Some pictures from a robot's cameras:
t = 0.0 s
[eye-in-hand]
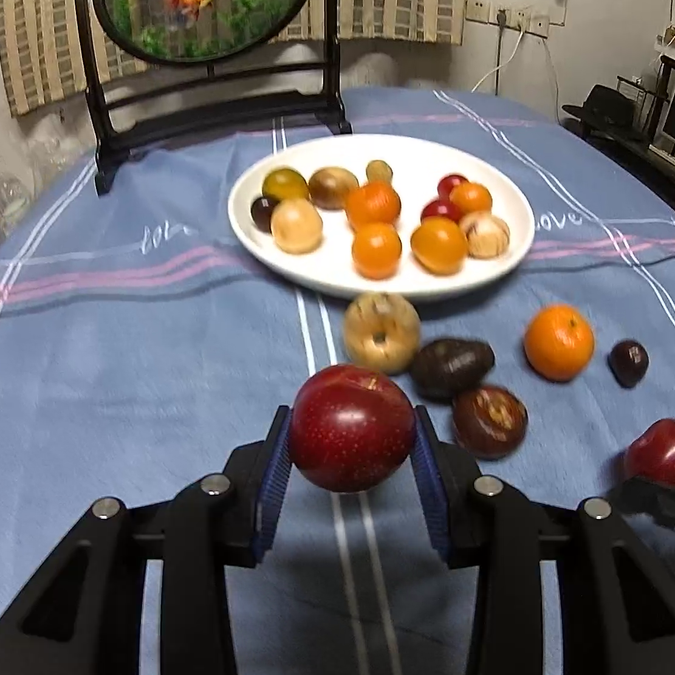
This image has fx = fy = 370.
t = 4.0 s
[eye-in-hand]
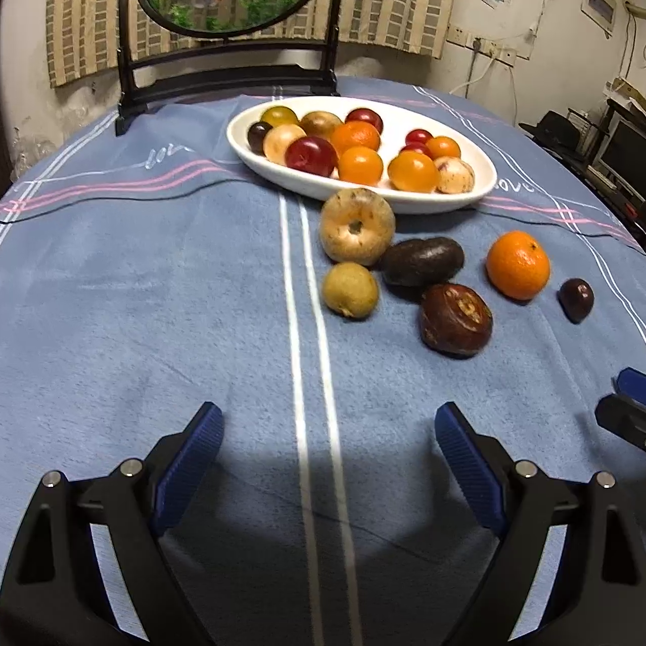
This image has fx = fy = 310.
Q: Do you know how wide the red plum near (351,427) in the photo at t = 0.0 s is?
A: 35 millimeters.
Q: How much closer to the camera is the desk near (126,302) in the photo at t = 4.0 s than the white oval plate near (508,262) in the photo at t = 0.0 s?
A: 82 millimeters.
